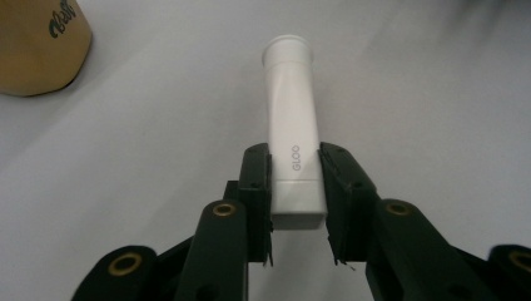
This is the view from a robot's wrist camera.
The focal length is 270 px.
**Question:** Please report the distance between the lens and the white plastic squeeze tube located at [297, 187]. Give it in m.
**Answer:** 0.08 m.

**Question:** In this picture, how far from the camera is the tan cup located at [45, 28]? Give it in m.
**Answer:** 0.16 m.

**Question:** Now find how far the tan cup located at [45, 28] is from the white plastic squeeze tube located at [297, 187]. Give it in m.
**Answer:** 0.18 m.

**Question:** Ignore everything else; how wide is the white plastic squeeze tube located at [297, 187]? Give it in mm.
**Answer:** 17 mm.

